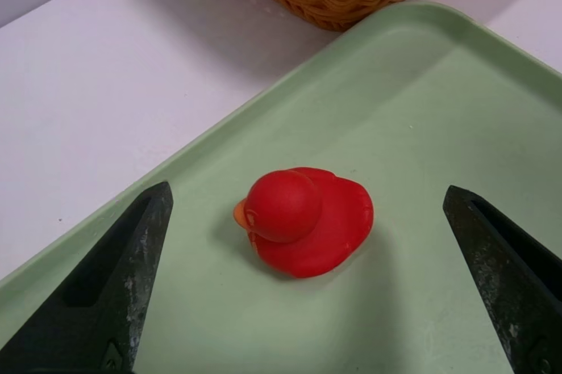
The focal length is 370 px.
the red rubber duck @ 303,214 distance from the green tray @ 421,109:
10.2cm
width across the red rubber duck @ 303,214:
4.5cm
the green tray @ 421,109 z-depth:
18.6cm
